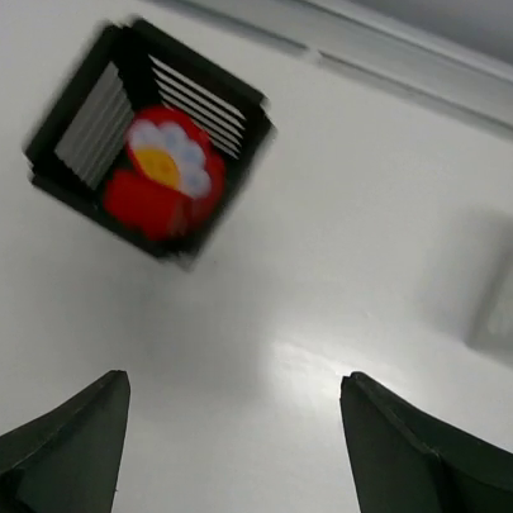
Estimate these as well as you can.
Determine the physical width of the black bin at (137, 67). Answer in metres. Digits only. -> 0.085
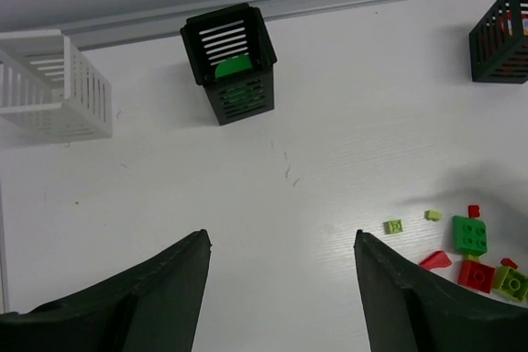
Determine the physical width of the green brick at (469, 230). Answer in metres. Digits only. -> 0.038
